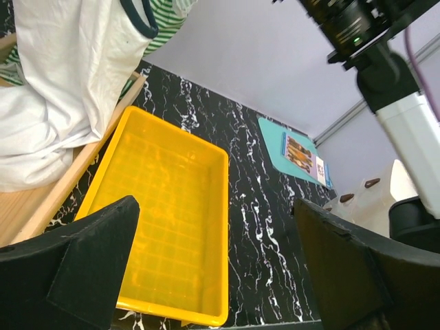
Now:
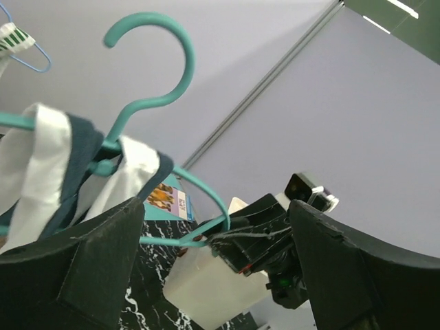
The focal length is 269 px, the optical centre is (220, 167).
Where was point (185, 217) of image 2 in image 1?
[324, 183]
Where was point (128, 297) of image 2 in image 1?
[270, 236]
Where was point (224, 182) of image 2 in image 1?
[372, 153]
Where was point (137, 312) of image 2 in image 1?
[278, 253]
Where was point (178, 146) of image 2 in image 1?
[322, 109]
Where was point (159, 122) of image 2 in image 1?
[309, 77]
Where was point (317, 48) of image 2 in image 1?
out of view
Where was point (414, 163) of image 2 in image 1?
out of view
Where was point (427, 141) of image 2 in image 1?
out of view
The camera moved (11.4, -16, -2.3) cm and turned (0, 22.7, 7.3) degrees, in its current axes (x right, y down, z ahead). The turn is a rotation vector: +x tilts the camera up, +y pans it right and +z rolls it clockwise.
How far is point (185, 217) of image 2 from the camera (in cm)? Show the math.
Match in image 1: (324, 183)
Lens distortion: small
With the camera's turn undone = (324, 183) rotated by (0, -22.7, -7.3) degrees = (214, 176)
Parallax in y = 176 - 217 = -41 px
Pixels from centre = 176 - 167 = 9 px
Depth = (focal length * move down - pixels from centre * move ahead) / parallax = (269 * (-16) - 9 * (-2.3)) / (-41) = (-4304 - (-20.7)) / (-41) = -4283.3 / (-41) = 104.5 cm
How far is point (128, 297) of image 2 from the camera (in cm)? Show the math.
Match in image 1: (270, 236)
Lens distortion: small
With the camera's turn undone = (270, 236) rotated by (0, -22.7, -7.3) degrees = (171, 236)
Parallax in y = 236 - 297 = -61 px
Pixels from centre = 236 - 167 = 69 px
Depth = (focal length * move down - pixels from centre * move ahead) / parallax = (269 * (-16) - 69 * (-2.3)) / (-61) = (-4304 - (-158.7)) / (-61) = -4145.3 / (-61) = 68.0 cm
